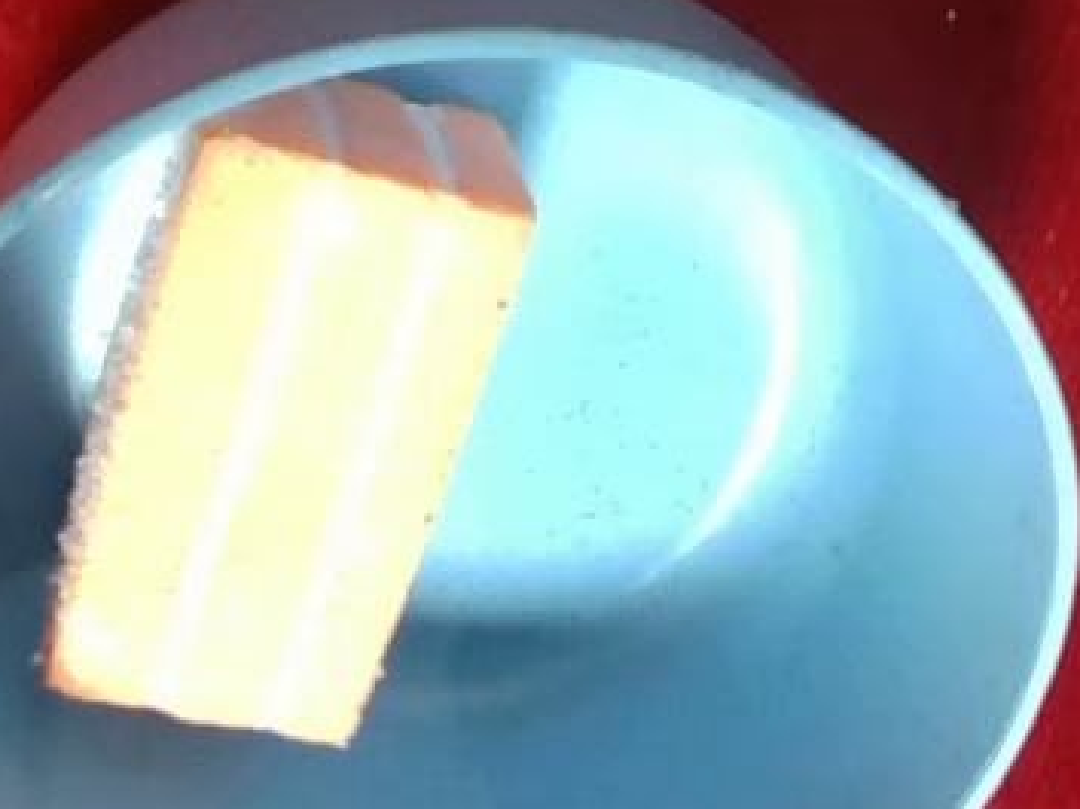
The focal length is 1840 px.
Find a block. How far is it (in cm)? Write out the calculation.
Location: (294, 416)
Edges: (181, 719), (389, 93)
Apparent span = sqrt((389 - 181)^2 + (719 - 93)^2) = 660 px
True span ≈ 6.9 cm
Depth = focal length * true span / apparent span = 1840 * 6.9 / 660 = 19.2 cm
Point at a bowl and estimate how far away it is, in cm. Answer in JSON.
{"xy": [980, 465], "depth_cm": 18.6}
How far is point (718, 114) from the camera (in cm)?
20.7
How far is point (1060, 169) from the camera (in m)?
0.22
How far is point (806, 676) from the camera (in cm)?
21.2
